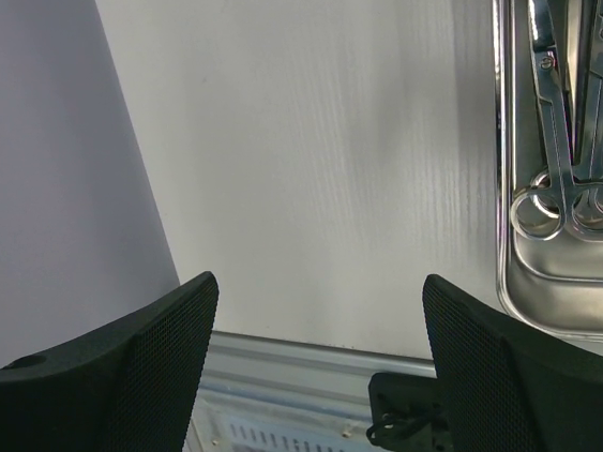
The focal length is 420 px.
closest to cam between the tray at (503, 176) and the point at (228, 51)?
tray at (503, 176)
